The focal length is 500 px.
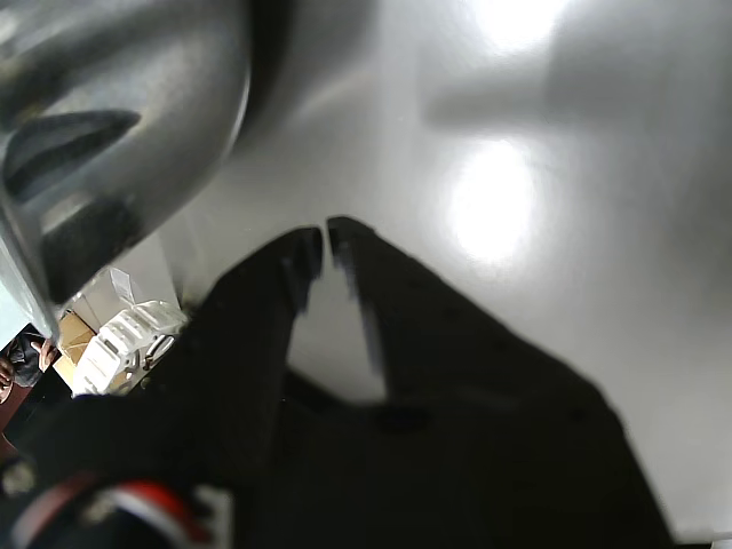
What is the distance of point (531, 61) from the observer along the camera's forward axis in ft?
0.332

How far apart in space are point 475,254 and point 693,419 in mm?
105

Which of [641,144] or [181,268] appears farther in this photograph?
[181,268]

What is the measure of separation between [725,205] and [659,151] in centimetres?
2.3

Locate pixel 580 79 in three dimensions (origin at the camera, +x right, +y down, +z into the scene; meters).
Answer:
(0.052, -0.046, 0.097)

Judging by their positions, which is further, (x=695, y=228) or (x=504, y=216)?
(x=504, y=216)

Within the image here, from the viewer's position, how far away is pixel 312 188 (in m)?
0.181

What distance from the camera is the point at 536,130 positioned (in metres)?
0.114

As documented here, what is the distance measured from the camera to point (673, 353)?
0.127 metres

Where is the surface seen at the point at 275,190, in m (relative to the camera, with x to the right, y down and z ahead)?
(-0.032, -0.035, 0.195)

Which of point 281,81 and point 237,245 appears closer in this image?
point 281,81

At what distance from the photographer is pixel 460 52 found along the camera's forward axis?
0.111 m

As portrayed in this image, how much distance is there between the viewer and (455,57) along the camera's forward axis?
11.3cm

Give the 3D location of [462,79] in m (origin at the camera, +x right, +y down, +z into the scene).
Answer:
(0.028, -0.051, 0.116)

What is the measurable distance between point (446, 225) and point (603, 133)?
63mm

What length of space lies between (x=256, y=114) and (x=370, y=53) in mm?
59

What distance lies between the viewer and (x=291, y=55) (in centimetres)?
14.2

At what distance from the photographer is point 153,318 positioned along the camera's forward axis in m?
0.295

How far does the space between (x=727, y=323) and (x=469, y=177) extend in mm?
92

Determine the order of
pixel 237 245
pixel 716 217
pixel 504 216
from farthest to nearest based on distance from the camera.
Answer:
1. pixel 237 245
2. pixel 504 216
3. pixel 716 217

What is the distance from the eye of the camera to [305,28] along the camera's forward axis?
13.1 cm

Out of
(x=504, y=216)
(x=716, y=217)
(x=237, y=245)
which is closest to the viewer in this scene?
(x=716, y=217)
